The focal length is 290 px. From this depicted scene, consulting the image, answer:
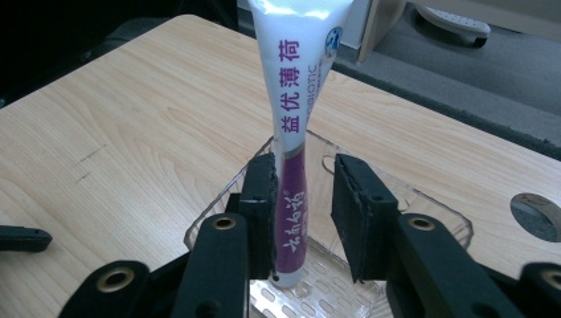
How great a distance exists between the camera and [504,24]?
1028 millimetres

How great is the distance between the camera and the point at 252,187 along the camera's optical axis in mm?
82

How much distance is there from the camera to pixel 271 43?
0.298 feet

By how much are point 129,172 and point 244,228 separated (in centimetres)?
26.2

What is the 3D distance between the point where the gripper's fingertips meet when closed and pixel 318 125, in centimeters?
23.0

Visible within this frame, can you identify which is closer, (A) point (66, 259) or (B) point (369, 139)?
(A) point (66, 259)

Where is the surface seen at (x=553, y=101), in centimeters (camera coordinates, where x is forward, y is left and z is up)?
(128.5, -123.0, 25.8)

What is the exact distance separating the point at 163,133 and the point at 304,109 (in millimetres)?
259

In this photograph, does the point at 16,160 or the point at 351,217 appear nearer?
the point at 351,217

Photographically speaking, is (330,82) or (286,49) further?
(330,82)

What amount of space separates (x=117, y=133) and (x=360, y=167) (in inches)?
12.21

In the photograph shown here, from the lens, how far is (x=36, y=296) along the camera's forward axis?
217mm

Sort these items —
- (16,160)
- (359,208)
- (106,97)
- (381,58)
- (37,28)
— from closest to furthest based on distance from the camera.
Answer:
1. (359,208)
2. (16,160)
3. (106,97)
4. (37,28)
5. (381,58)

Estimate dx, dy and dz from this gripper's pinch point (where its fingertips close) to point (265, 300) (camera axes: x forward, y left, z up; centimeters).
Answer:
(10.5, 2.0, -10.0)

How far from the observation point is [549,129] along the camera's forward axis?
1.180 meters

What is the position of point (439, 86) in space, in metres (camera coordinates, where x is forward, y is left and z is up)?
(1.334, -0.746, 0.336)

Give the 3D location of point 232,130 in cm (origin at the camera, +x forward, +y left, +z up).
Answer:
(32.6, 5.4, 3.2)

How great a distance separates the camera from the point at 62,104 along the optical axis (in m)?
0.349

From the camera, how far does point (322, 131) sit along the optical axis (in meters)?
0.329

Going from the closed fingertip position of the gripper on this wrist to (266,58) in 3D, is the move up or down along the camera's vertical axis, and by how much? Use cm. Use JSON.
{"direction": "up", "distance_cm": 3.9}

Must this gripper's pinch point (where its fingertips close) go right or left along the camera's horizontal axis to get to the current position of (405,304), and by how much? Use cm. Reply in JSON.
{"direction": "right", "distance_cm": 1.9}

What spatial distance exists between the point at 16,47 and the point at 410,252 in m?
1.506

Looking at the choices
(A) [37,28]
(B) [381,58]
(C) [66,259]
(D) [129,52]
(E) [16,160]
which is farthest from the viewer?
(B) [381,58]

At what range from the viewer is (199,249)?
0.061m

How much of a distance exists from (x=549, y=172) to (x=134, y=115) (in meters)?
0.459

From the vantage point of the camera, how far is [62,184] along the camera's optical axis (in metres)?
0.278

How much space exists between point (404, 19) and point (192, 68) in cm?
173.0
